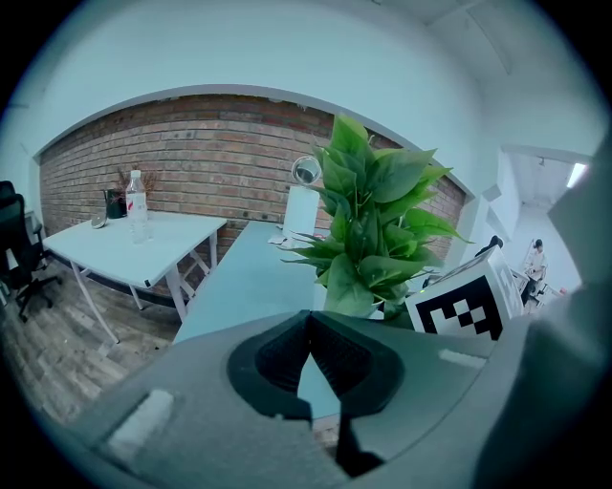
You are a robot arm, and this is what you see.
The camera sees the point at (316,131) at a depth of 67.1 cm.
The camera sees the point at (244,164) at a depth of 65.8 cm.
The camera sees the point at (236,120) at a depth of 56.7 cm.
The camera sees the point at (228,257) at a depth of 35.8 cm.
The camera sees the point at (196,157) at a depth of 58.2 cm.
The camera sees the point at (213,199) at a depth of 67.8 cm.
